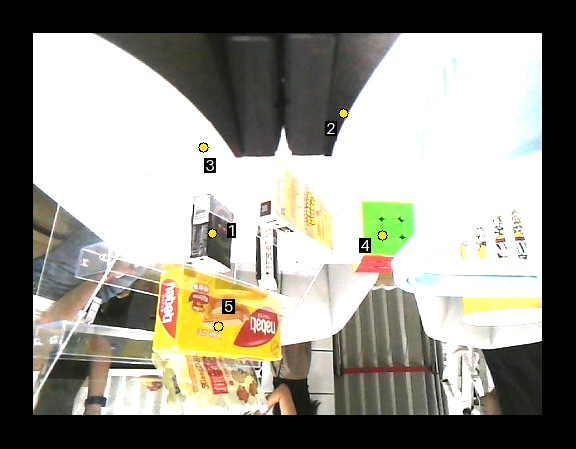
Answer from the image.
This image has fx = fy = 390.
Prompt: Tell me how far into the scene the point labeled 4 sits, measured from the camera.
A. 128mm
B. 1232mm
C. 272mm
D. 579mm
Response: D

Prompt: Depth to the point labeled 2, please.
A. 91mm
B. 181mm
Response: A

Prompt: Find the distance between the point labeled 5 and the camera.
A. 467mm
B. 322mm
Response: A

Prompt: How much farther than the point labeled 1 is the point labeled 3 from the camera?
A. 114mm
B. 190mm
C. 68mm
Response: C

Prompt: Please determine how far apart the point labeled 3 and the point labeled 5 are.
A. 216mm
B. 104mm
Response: A

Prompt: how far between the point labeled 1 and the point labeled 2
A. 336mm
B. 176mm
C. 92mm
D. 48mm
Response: A

